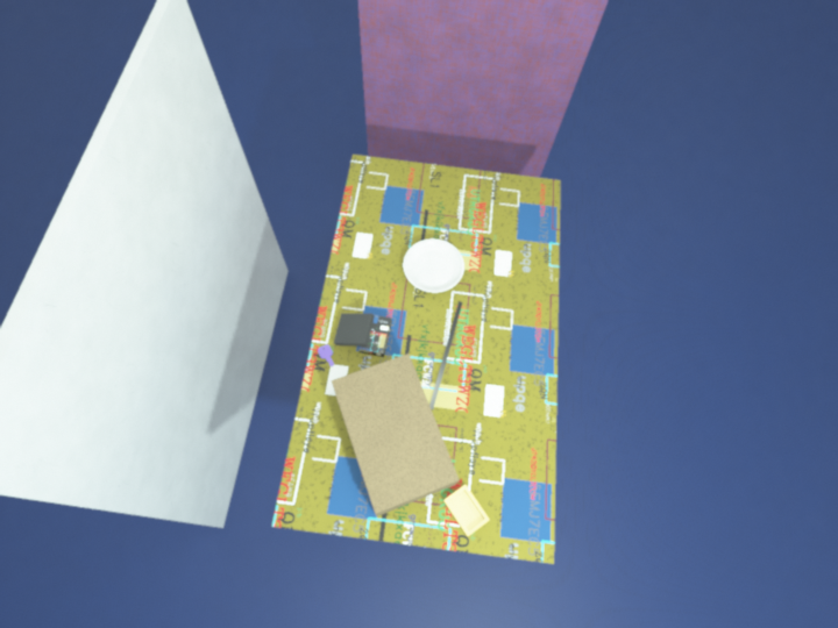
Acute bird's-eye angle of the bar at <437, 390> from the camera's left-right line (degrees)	74
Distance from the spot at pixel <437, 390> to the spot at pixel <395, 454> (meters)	0.173
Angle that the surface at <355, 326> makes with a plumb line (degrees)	65
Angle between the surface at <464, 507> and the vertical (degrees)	89
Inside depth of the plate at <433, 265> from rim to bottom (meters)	0.013
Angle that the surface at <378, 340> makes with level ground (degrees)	1
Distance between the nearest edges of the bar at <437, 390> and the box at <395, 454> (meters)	0.007
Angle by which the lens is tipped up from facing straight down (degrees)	24
